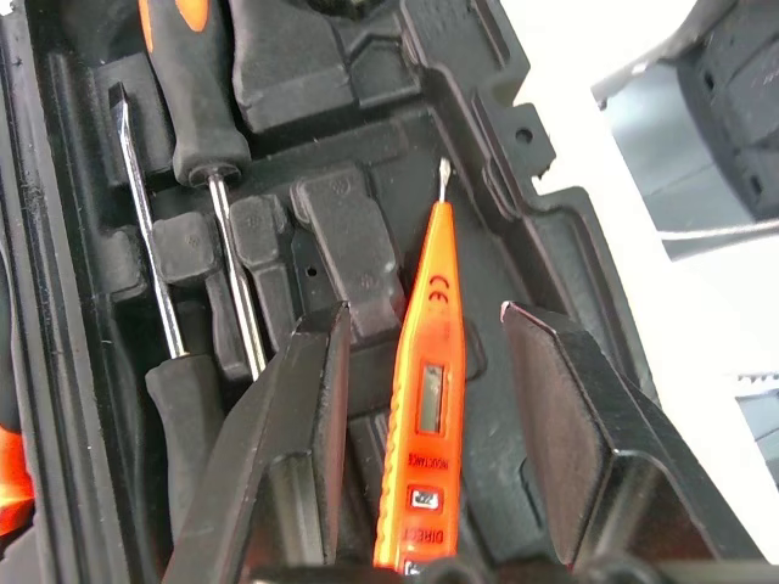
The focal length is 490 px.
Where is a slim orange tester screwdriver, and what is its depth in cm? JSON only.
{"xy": [420, 487], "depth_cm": 11.1}
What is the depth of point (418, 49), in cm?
14.8
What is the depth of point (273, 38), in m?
0.148
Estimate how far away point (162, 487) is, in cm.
12.9
